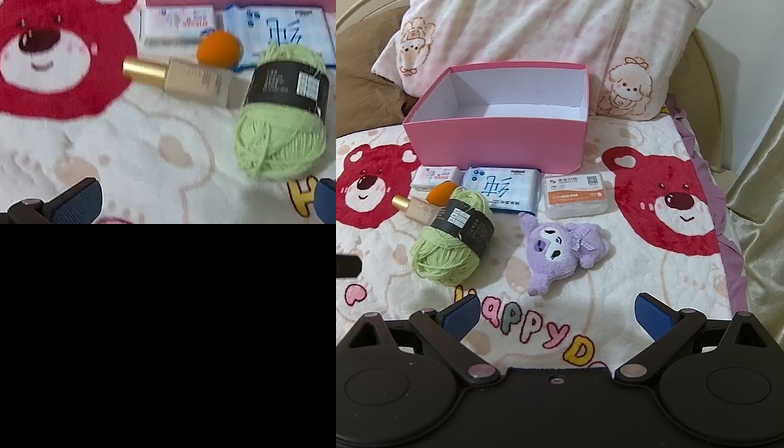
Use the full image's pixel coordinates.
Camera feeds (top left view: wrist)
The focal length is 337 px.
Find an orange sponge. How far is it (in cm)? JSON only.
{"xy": [220, 47], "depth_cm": 32.5}
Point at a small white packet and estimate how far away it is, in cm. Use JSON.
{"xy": [179, 24], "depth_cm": 35.3}
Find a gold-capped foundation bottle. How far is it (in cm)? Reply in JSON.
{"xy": [188, 80], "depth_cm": 31.4}
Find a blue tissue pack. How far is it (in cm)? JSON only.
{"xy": [285, 31], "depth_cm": 36.3}
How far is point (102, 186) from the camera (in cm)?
27.9
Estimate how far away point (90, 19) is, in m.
0.364
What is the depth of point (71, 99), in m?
0.317
